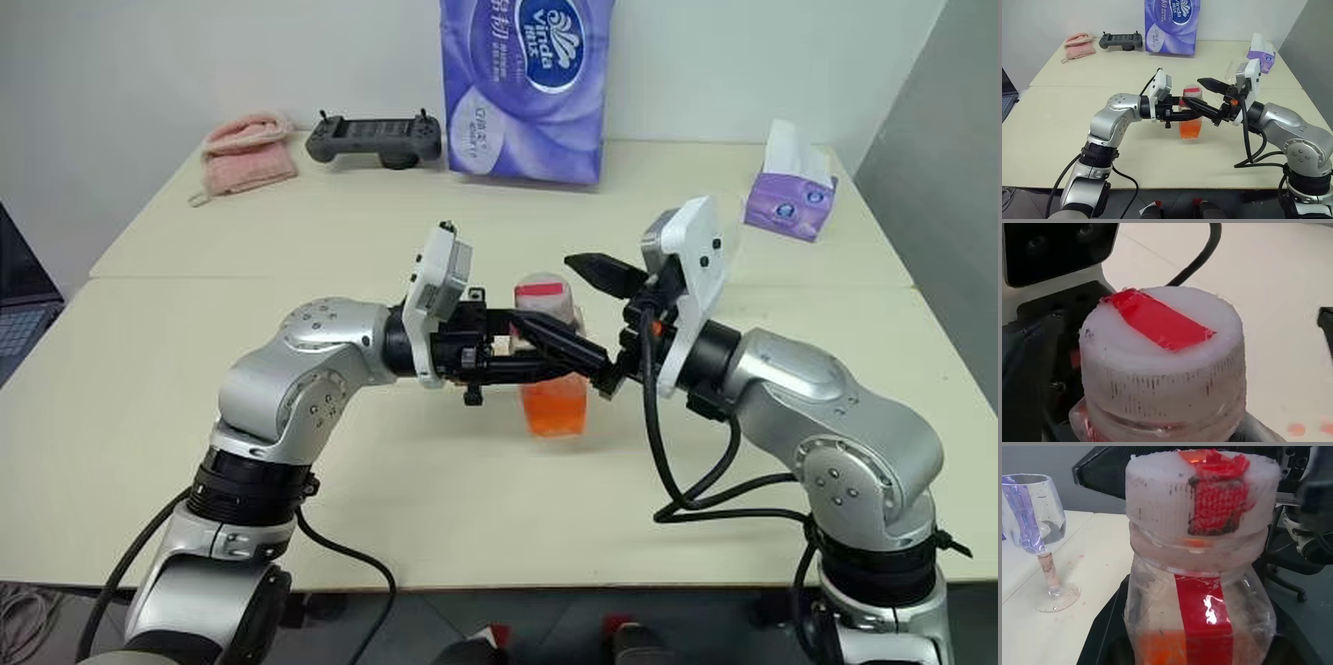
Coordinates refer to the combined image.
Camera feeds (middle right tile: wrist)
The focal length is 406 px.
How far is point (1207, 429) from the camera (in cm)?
9.5
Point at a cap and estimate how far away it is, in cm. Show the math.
Pixel: (1161, 347)
Edge pixels: (1082, 375), (1245, 368)
Size in the image = √((1245 − 1082)² + (375 − 368)²) = 163 px
Physical size ≈ 4.1 cm
Distance = focal length × physical size / size in the image = 406 × 4.1 / 163 = 10.2 cm
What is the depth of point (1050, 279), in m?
0.163
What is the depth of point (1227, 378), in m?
0.093
